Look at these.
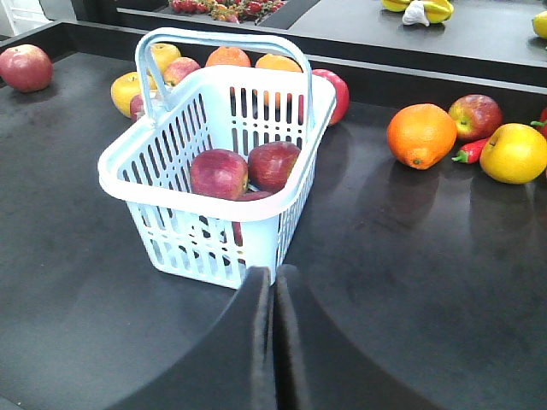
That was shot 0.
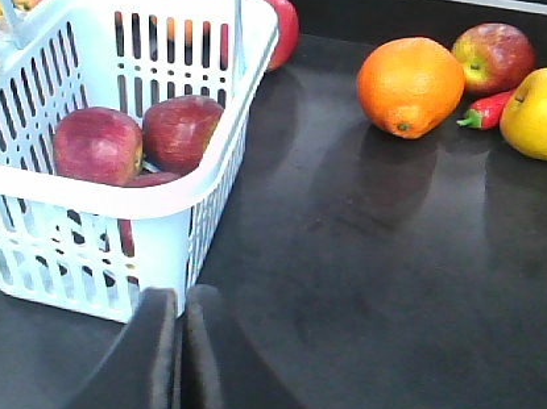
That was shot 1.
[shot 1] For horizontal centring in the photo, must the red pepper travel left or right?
left
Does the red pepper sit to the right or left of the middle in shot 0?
right
